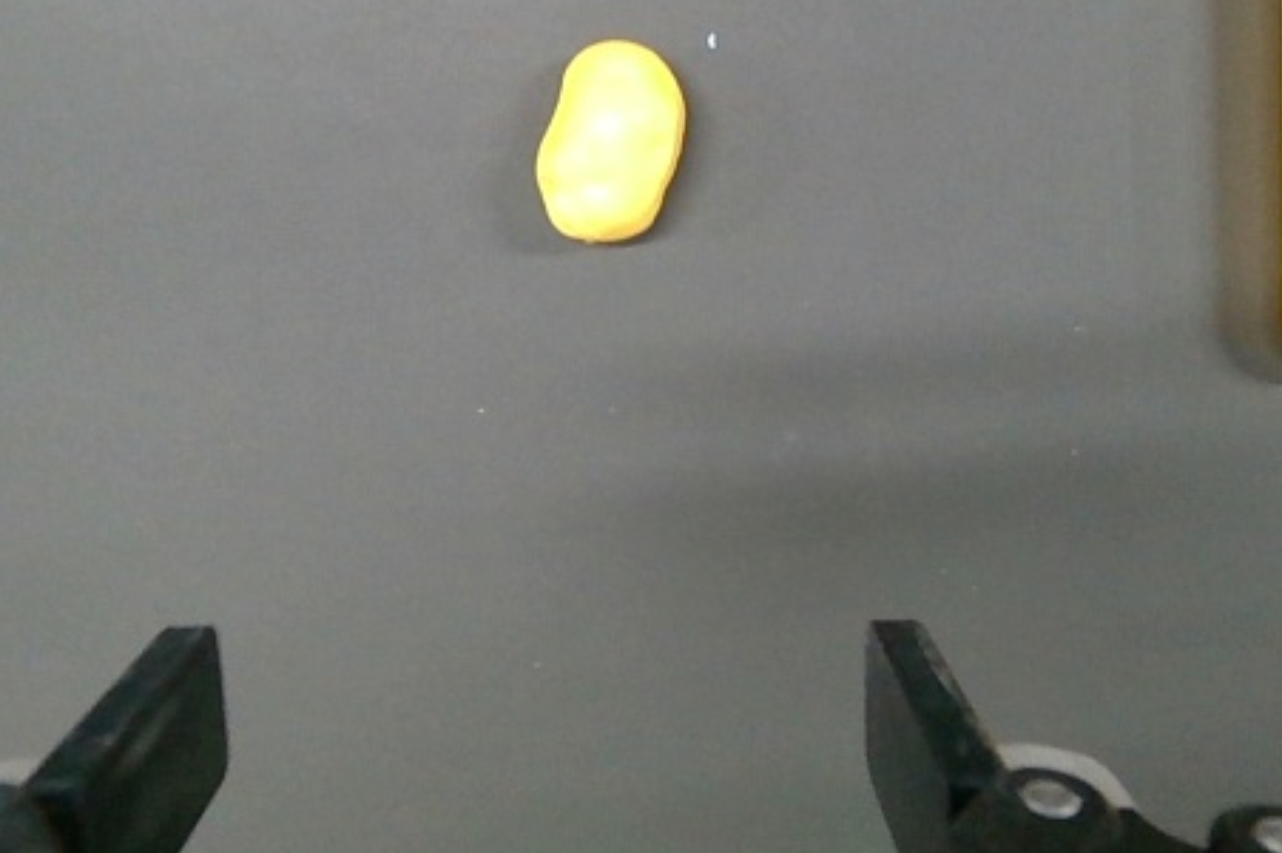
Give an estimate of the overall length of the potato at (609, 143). 9.3 cm
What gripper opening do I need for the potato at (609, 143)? 6.2 cm
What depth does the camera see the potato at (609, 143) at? 49.3 cm
